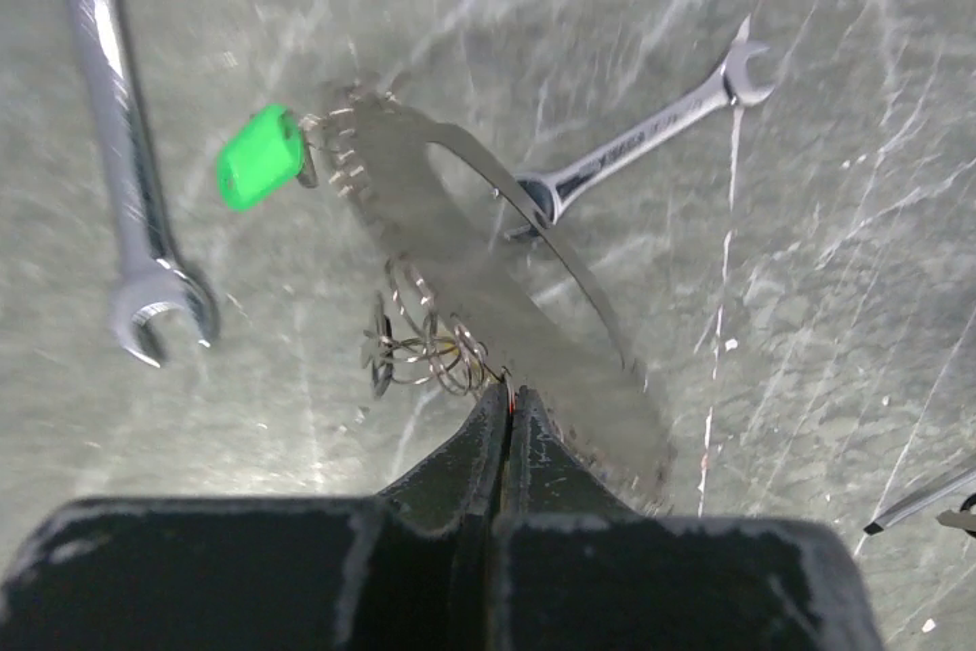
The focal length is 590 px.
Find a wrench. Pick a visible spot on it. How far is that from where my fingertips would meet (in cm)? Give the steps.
Where the fingertips would meet: at (516, 398), depth ≈ 14.9 cm
Wrench: at (727, 88), depth ≈ 31.0 cm
Ahead = object depth - fingertip depth = 31.0 - 14.9 = 16.1 cm
Right of the fingertips ≈ 10.5 cm
Down from the fingertips ≈ -14.5 cm
Straight-line distance = sqrt(ahead^2 + right^2 + down^2) = sqrt(16.1^2 + 10.5^2 + (-14.5)^2) = 24.1 cm
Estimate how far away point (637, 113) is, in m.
0.307
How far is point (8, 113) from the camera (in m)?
0.257
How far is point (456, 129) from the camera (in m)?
0.289
